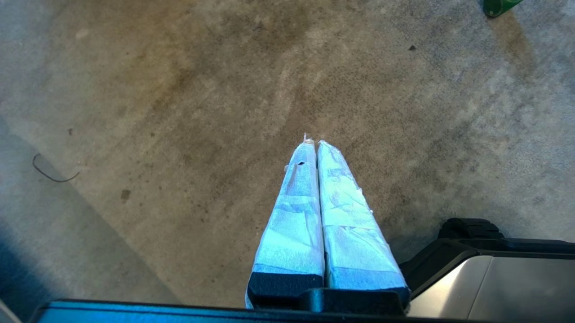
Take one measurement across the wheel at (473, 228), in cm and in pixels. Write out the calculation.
True span ≈ 9.8 cm
Edges: (441, 228), (497, 228)
Span in pixels = 497 - 441 = 56 px
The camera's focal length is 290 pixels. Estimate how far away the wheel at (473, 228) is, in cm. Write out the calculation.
Distance from the camera = focal length · true span / span in pixels = 290 · 9.8 / 56 = 50.8 cm
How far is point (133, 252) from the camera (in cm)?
60.7
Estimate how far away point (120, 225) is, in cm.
60.5
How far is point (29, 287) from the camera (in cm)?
61.2
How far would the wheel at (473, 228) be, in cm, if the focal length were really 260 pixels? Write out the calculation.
Distance from the camera = focal length · true span / span in pixels = 260 · 9.8 / 56 = 45.5 cm
